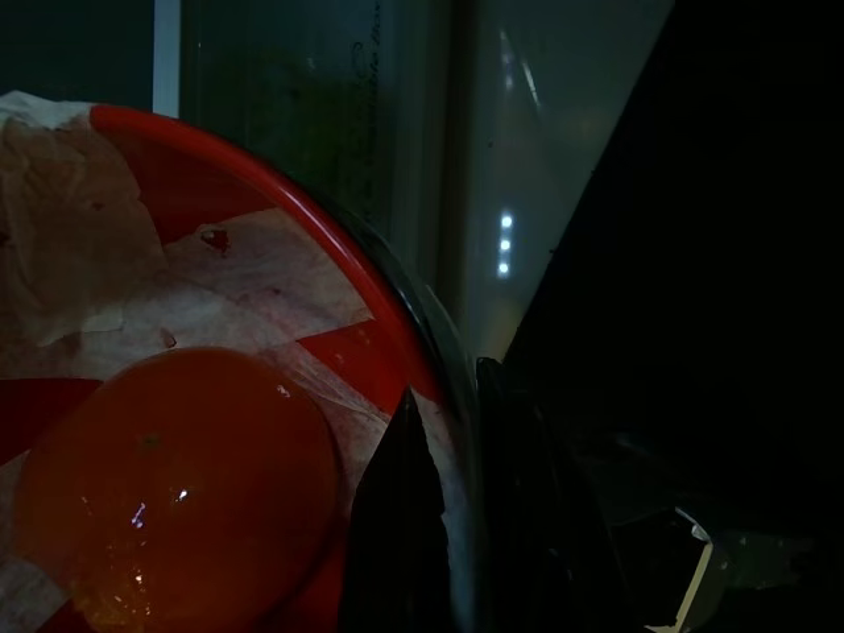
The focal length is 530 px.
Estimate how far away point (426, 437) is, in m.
0.074
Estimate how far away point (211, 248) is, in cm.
11.1
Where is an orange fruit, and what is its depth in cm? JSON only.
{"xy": [177, 501], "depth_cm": 9.9}
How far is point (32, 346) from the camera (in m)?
0.125
